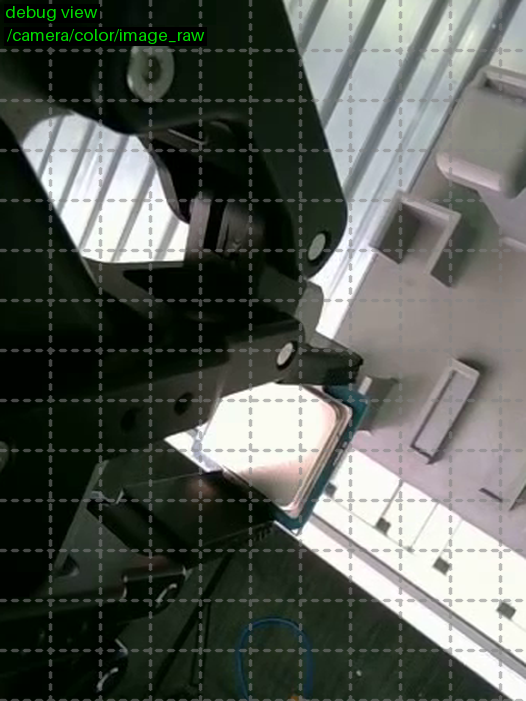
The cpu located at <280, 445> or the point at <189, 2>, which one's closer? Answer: point at <189, 2>
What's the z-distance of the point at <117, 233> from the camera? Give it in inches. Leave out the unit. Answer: 19.2
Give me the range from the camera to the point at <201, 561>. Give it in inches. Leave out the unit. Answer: 5.1
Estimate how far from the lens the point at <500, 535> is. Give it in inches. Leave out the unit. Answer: 12.8
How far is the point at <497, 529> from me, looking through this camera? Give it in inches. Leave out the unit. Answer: 12.8
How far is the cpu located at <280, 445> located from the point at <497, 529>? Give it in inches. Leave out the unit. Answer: 9.0
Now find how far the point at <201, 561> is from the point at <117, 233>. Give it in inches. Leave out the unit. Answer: 15.6
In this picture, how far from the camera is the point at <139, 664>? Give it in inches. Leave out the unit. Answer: 57.7
